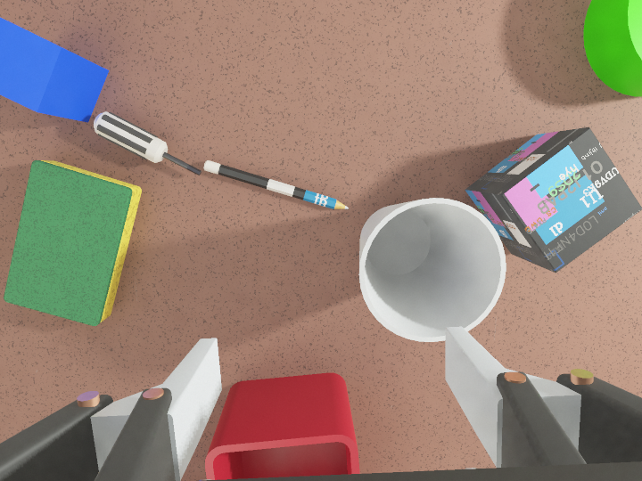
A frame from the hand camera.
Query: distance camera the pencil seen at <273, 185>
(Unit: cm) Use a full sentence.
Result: The pencil seen at <273, 185> sits 34.6 cm from the camera.
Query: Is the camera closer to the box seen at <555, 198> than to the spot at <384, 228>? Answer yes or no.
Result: yes
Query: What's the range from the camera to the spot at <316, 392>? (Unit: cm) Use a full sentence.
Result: The distance between the lens and the spot at <316, 392> is 35.0 cm.
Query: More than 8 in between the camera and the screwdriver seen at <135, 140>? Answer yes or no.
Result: yes
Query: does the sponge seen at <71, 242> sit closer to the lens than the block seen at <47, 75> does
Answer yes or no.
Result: no
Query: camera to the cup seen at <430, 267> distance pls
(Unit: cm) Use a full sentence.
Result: Looking through the camera, the cup seen at <430, 267> is about 34.8 cm away.
